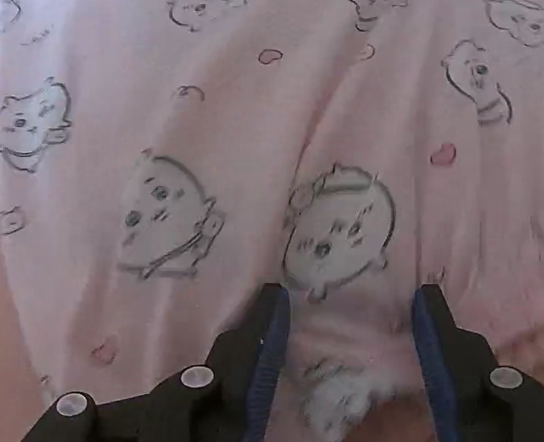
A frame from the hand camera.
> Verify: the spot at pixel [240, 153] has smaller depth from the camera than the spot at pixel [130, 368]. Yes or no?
no
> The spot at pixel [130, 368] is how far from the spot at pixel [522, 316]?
approx 12.0 cm
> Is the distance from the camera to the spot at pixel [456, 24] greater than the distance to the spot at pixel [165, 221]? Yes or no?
yes
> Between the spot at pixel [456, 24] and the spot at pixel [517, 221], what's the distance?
~9.9 cm
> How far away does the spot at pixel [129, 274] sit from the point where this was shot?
I'd estimate 13.0 cm.
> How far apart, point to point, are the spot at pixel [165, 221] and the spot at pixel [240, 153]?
Roughly 3.4 cm in a straight line.
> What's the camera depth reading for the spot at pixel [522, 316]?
I'd say 11.4 cm.
